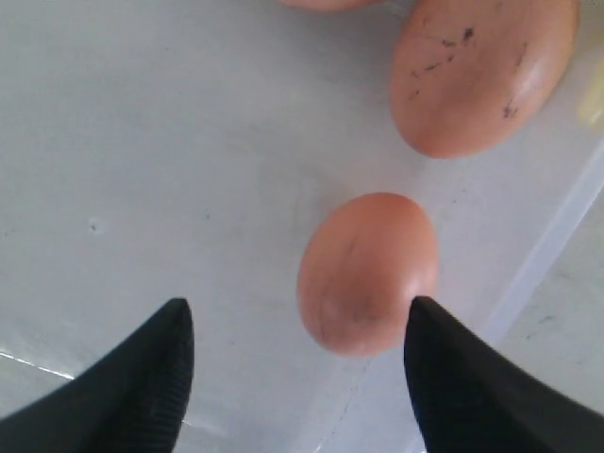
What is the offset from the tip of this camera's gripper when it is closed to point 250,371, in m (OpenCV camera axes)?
(-0.021, 0.040, 0.084)

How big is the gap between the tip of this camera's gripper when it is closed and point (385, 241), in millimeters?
35

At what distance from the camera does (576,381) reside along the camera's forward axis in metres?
0.18

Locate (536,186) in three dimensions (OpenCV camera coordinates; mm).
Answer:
(82, -7, 163)

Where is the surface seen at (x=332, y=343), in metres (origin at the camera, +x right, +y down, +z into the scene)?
(0.010, 0.043, 0.146)

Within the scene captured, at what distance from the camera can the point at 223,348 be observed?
7.96 inches

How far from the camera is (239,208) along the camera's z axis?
180 mm

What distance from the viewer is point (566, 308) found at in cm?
17.5

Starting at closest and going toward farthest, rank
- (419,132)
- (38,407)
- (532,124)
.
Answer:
(38,407) < (419,132) < (532,124)

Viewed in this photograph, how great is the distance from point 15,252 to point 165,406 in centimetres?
14.0

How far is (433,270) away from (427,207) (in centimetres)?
4.0

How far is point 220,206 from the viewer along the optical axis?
0.592 ft

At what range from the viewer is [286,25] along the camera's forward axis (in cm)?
15.8

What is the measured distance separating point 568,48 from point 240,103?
103 millimetres

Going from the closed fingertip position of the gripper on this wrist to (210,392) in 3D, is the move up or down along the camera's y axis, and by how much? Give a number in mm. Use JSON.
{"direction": "down", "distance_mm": 51}

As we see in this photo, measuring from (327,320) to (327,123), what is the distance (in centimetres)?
6.8

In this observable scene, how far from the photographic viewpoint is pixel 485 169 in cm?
16.2

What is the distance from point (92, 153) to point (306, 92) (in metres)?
0.09

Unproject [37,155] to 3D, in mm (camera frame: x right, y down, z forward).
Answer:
(-104, -21, 185)

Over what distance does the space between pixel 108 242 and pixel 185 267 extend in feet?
0.11

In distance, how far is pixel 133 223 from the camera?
188 millimetres

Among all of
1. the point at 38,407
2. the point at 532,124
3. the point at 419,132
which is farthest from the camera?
the point at 532,124

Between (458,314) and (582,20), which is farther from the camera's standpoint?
(458,314)

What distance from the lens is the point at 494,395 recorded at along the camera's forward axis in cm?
7.6

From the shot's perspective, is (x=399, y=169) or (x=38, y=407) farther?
(x=399, y=169)

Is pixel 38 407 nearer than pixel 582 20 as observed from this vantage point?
Yes

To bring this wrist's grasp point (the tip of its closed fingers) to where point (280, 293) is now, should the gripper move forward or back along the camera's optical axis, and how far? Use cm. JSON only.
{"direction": "forward", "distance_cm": 6.9}
